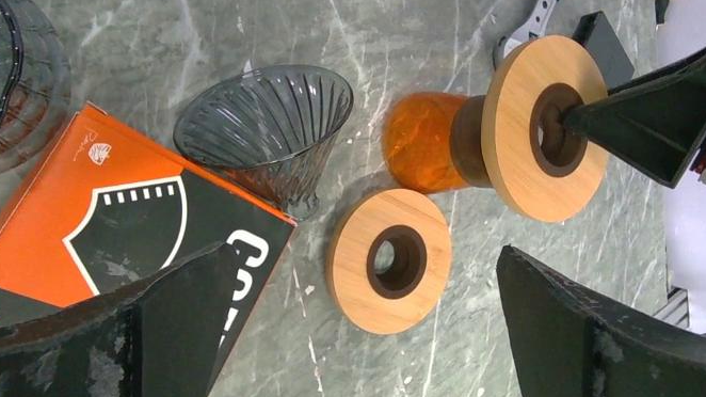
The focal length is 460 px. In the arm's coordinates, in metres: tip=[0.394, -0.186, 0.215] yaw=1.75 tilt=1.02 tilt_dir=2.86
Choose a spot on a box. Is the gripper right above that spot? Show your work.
Box: at (116, 208)
Going straight down, the gripper lands at: (226, 222)
Gap right in the image ~ -0.056 m
Gap up in the image ~ 0.009 m
Image right, in the arm's axes = (cos(yaw), sin(yaw)) = (cos(1.75), sin(1.75)) = (-0.178, 0.984)
Image up, in the arm's axes = (-sin(yaw), cos(yaw)) = (-0.984, -0.178)
Move = gap right * image right + gap up * image up = -0.056 * (-0.178, 0.984) + 0.009 * (-0.984, -0.178) = (0.001, -0.057) m
Target = tip + move = (0.394, -0.186) + (0.001, -0.057) = (0.395, -0.243) m
Length of the move = sqrt(0.001**2 + (-0.057)**2) = 0.057 m
Lined up (within 0.02 m)? 0.057 >= 0.02, so no
